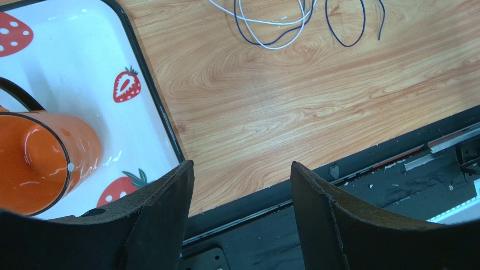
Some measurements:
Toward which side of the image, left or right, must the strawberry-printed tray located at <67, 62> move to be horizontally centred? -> right
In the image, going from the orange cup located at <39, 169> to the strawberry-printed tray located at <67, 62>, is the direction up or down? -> up
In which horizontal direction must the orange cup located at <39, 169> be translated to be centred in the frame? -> right
